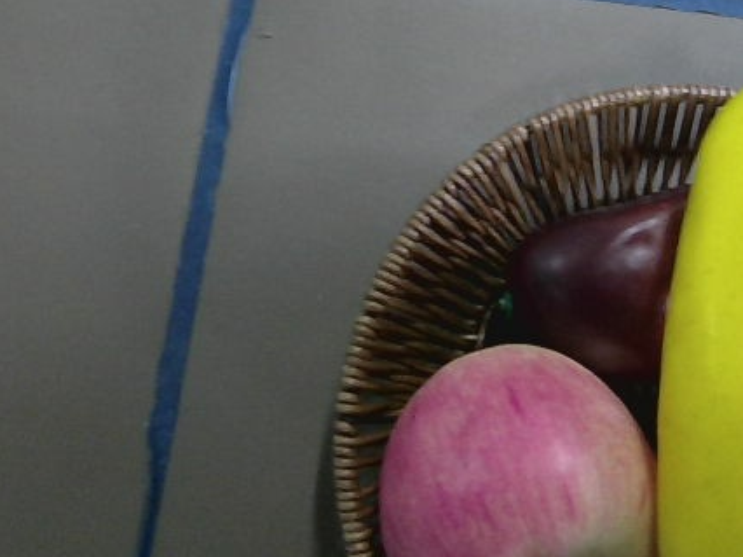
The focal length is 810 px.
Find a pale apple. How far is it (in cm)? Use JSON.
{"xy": [517, 481], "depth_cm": 20.9}
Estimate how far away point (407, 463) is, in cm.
22.7
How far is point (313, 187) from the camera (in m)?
0.31
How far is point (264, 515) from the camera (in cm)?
28.9
